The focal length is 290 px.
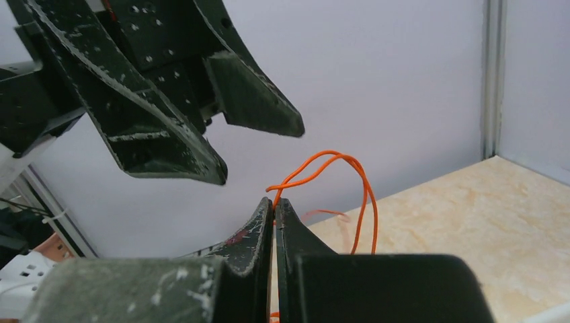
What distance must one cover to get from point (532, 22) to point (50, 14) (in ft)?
2.536

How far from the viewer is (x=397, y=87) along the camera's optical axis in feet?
2.175

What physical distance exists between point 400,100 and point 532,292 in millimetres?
431

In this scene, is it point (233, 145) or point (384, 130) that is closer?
point (233, 145)

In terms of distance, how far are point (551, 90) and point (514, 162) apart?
0.186 m

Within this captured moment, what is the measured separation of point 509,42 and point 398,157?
34.2 cm

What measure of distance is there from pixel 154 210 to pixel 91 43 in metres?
0.587

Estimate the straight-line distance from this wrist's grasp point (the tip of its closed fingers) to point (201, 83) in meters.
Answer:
0.103

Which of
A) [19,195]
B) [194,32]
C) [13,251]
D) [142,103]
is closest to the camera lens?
[142,103]

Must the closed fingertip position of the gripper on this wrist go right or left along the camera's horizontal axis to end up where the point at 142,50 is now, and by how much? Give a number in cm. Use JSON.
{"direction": "left", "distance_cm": 7.7}

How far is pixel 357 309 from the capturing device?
0.099 feet

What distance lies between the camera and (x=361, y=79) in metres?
0.638

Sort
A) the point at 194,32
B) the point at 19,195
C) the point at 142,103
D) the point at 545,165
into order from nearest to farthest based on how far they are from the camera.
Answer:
1. the point at 142,103
2. the point at 194,32
3. the point at 19,195
4. the point at 545,165

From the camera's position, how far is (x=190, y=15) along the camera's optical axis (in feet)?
0.563

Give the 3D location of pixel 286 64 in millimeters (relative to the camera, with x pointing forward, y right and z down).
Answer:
(595, 2, -202)

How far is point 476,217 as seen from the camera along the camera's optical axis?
1.883 feet

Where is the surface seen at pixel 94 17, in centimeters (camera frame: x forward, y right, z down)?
(13.6, -9.0, -6.9)

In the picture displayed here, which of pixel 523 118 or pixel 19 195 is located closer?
pixel 19 195

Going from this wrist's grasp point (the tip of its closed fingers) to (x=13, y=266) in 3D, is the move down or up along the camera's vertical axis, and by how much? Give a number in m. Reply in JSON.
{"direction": "down", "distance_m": 0.100}

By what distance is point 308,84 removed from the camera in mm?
619

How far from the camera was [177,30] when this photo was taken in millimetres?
176

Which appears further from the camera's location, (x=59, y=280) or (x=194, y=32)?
(x=194, y=32)

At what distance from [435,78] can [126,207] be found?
0.763 meters

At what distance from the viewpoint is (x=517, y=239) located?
1.662 ft

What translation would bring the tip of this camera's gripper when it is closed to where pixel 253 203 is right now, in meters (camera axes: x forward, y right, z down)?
(0.551, -0.073, 0.076)

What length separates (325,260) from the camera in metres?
0.034

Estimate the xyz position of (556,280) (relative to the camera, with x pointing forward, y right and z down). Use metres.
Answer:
(0.429, 0.405, 0.175)
